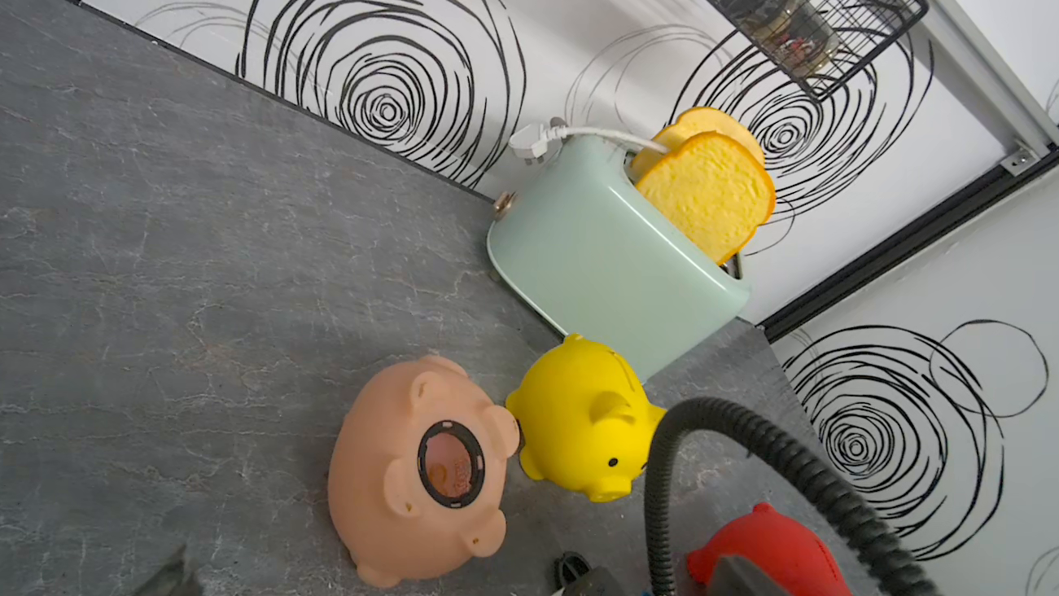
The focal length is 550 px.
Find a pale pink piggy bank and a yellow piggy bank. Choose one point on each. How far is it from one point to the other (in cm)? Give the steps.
Pale pink piggy bank: pixel (429, 441), depth ≈ 30.2 cm
Yellow piggy bank: pixel (581, 408), depth ≈ 41.2 cm
Offset in the image plane ≈ 11.0 cm
Depth offset = 41.2 - 30.2 = 11.0 cm
Distance = sqrt(offset in the image plane^2 + depth offset^2) = sqrt(11.0^2 + 11.0^2) = 15.6 cm
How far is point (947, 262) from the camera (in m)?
0.785
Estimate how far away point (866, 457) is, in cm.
79.8
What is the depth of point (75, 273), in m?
0.345
